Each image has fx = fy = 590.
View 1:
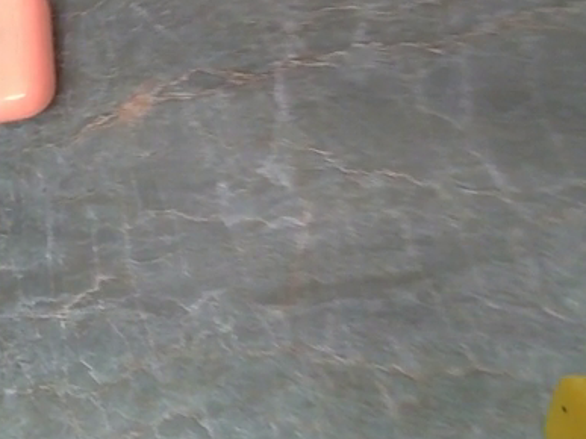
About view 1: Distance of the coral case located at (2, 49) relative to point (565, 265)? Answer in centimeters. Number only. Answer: 23.0
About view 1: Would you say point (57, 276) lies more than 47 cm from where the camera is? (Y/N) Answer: N
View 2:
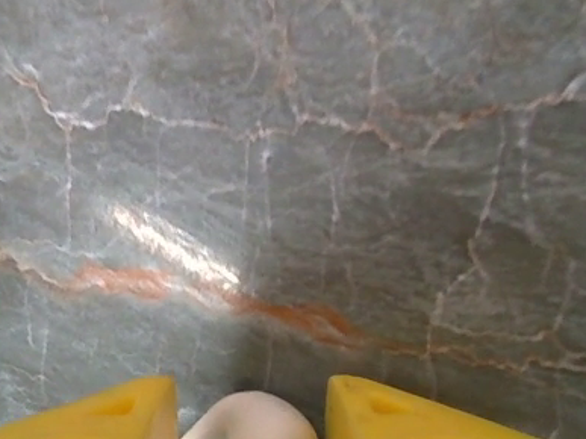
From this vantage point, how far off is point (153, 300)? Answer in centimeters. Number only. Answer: 10.5
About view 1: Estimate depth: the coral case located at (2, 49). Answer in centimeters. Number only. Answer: 22.9
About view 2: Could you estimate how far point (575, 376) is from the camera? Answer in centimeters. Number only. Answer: 8.5
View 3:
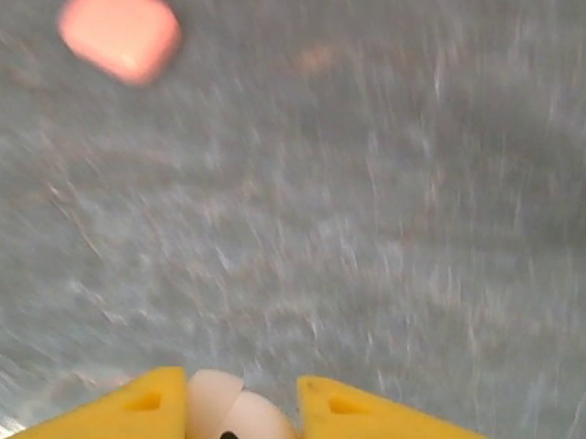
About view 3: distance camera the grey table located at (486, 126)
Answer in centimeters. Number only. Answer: 28.1
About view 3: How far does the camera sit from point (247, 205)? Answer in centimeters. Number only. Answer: 28.7
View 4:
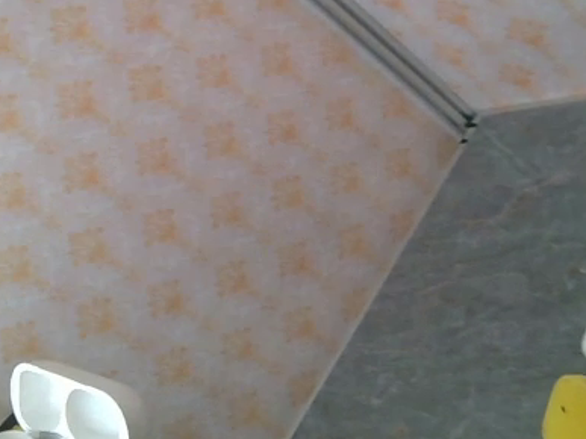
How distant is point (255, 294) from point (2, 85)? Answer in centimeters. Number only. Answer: 43.1
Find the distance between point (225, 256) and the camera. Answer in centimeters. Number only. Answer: 82.0
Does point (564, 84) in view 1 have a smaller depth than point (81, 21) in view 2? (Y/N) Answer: N
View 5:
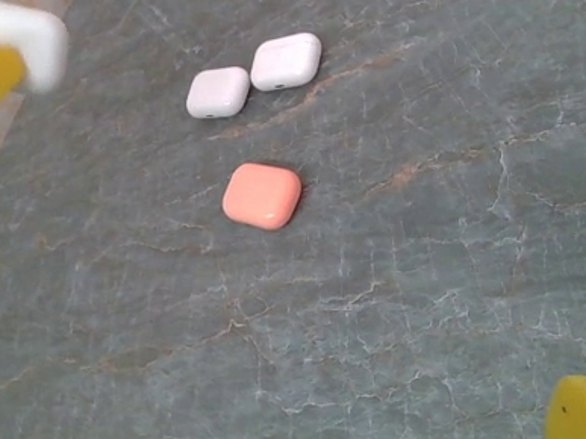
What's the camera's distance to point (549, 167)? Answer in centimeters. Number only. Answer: 33.7
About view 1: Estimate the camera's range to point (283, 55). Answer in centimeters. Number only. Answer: 23.1
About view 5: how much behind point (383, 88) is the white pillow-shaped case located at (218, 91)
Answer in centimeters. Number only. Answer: 6.6
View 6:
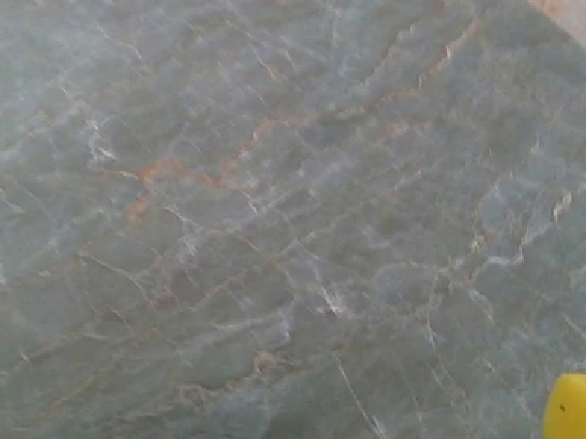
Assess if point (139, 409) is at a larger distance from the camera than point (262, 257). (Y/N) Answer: N
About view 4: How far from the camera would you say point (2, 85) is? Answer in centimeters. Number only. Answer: 69.3
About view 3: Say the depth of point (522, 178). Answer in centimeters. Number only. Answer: 27.5
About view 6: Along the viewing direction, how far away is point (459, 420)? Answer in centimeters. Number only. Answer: 16.6
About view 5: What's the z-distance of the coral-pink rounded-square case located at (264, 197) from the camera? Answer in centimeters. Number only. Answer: 41.2
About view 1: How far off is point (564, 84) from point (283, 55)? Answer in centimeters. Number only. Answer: 10.3
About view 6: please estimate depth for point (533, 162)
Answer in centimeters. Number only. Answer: 22.7
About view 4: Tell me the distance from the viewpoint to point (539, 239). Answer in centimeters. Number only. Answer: 63.6
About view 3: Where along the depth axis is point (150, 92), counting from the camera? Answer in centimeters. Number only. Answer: 30.3
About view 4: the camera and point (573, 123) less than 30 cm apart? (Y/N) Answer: N
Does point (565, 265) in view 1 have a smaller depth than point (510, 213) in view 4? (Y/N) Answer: Y
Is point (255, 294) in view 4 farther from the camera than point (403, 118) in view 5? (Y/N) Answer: Y
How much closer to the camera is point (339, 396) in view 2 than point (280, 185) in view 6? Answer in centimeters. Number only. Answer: 12.8
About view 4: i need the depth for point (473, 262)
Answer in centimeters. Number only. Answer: 69.8
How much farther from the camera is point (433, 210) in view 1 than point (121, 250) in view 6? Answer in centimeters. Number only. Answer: 2.9
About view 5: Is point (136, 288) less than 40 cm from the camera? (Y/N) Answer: N
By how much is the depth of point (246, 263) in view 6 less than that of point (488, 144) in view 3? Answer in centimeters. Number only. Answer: 8.8
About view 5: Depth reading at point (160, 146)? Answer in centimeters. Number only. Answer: 53.1
